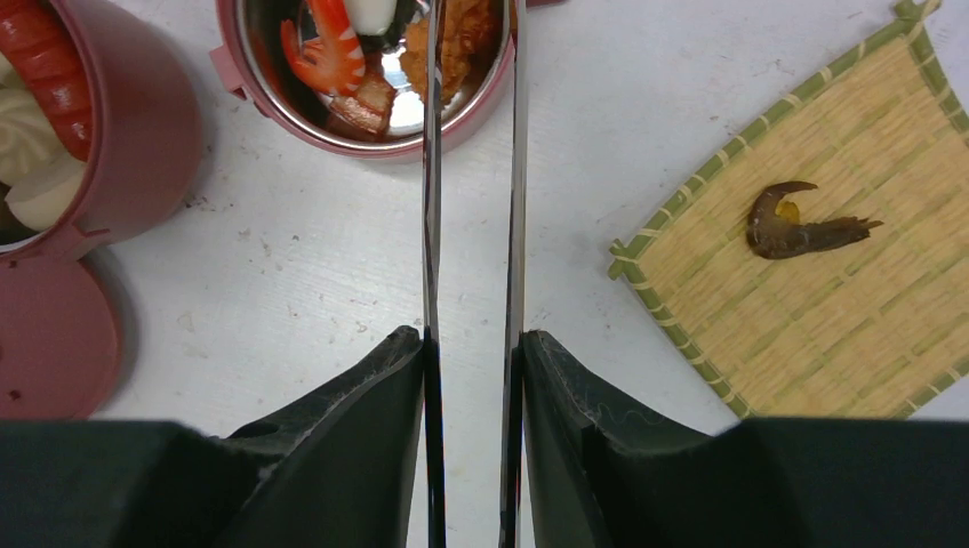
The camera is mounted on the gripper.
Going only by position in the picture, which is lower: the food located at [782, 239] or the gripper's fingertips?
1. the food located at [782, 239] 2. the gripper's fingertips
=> 2.
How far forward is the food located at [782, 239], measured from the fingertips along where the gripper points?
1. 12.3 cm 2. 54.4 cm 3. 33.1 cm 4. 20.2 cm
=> 1.
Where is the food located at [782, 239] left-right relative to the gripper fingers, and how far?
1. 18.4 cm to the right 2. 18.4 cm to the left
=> 1.
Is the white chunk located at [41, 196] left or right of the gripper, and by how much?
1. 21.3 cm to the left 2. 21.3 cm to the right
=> 1.
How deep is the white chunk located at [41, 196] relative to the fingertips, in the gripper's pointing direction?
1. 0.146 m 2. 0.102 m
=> 2.
